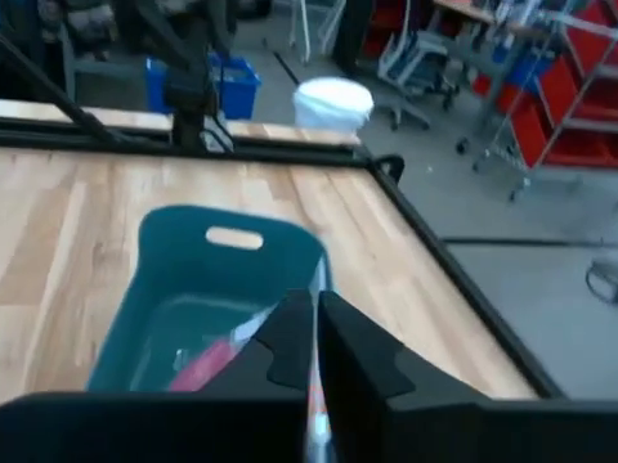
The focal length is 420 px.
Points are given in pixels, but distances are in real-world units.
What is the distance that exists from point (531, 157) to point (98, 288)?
10.146ft

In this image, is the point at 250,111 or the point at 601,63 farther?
the point at 601,63

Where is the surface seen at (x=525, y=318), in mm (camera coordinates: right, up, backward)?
(1005, -405, -2019)

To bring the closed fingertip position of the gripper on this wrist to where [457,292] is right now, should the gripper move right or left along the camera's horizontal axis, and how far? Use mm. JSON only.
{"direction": "right", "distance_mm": 208}

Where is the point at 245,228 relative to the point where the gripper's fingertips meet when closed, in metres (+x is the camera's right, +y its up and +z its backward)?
(-0.070, 0.022, -0.328)

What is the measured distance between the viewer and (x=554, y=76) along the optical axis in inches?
111.21

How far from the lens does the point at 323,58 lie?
453.4cm

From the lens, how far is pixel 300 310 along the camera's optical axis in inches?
3.52

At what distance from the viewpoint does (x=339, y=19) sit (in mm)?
4219

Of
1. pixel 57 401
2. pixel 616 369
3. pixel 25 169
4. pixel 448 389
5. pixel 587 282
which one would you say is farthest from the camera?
pixel 587 282

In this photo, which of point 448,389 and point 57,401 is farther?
point 448,389

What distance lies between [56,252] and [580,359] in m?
2.11

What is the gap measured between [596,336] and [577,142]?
5.040 ft

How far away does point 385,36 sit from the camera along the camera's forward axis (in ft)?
13.36

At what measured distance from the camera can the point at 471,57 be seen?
340.8cm

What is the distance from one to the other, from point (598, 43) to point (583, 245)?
3.928ft

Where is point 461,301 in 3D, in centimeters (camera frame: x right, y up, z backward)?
(21.0, -9.8, -59.7)

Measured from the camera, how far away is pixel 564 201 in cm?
318.8

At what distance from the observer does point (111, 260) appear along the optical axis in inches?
19.42

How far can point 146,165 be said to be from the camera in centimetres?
67.8

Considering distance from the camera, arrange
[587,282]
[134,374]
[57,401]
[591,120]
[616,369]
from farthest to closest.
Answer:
[591,120] > [587,282] > [616,369] > [134,374] > [57,401]

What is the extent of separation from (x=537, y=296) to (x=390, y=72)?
7.178 feet

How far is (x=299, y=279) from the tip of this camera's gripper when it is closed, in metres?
0.35

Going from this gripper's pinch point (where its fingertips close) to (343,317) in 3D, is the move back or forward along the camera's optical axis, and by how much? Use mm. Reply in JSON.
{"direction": "back", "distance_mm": 22}

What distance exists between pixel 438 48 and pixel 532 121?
3.320ft

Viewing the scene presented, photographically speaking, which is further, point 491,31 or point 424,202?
point 491,31

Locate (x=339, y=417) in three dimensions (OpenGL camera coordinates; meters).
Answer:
(0.006, -0.037, -0.083)
